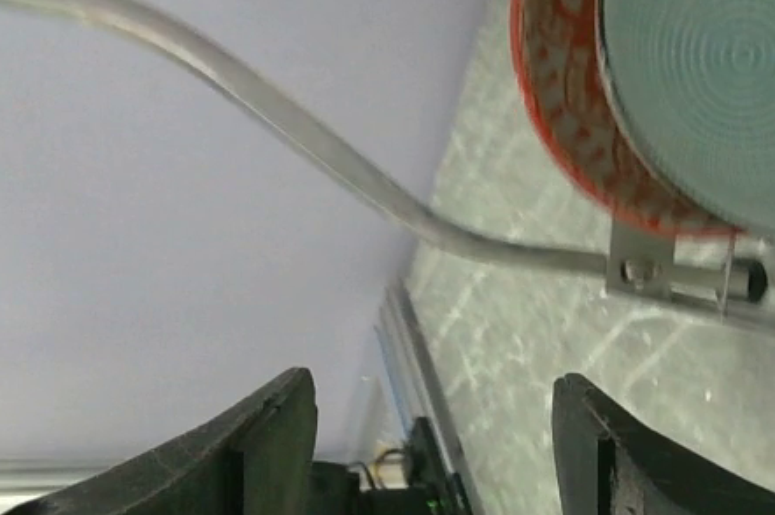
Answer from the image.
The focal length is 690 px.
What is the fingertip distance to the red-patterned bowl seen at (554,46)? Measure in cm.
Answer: 9.9 centimetres in a straight line.
